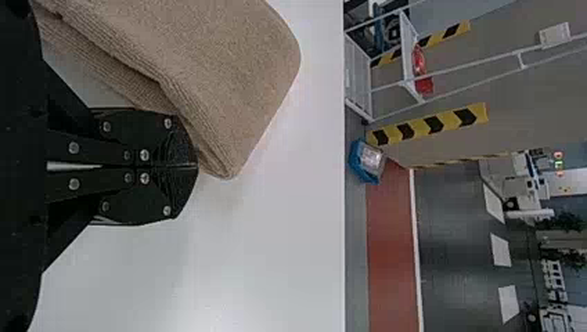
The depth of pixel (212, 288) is twenty-five centimetres.
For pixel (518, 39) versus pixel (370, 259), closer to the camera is pixel (518, 39).
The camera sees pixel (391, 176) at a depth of two hundred fifty-nine centimetres.
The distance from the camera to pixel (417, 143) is two hundred fourteen centimetres.
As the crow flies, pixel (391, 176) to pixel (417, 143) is fifty-one centimetres.
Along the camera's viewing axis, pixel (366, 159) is two hundred one centimetres out.
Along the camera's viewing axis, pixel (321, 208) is thirty-eight centimetres out.
